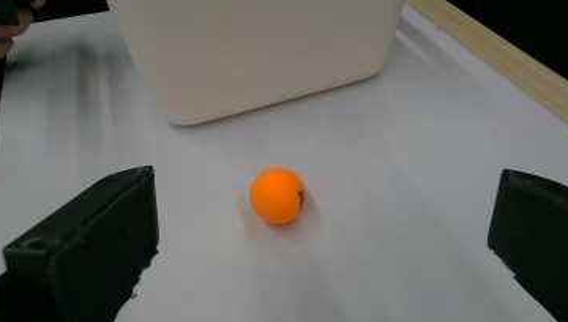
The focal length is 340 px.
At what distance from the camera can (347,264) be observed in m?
0.237

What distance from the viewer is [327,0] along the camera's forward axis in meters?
0.269

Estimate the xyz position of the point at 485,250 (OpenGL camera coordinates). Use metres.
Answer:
(0.142, -0.063, -0.241)

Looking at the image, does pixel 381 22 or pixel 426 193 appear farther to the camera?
pixel 381 22

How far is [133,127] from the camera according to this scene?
327 millimetres

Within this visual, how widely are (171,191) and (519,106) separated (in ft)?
1.110

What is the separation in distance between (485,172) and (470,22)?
28.5 cm

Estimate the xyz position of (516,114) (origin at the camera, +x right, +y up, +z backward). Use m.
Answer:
(0.225, 0.045, -0.326)

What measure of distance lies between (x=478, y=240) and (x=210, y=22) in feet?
0.818

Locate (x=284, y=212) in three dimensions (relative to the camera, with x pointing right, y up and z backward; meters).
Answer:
(0.001, -0.035, -0.237)

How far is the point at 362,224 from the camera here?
25.6cm

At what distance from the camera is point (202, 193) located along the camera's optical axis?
0.276 meters

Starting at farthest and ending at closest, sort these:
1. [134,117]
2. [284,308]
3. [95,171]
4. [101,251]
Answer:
[134,117] → [95,171] → [284,308] → [101,251]

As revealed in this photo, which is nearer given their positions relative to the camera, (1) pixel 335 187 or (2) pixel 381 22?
(1) pixel 335 187

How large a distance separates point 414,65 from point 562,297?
35.1cm

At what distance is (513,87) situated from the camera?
35.2cm

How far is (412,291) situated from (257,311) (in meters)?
0.101

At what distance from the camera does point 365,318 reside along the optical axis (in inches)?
8.44

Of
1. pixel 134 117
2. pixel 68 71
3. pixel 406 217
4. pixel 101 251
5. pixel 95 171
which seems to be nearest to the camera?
pixel 101 251

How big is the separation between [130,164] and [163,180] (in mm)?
37

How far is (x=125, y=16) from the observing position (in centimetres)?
22.8

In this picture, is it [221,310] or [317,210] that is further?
[317,210]

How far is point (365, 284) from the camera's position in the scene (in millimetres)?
228
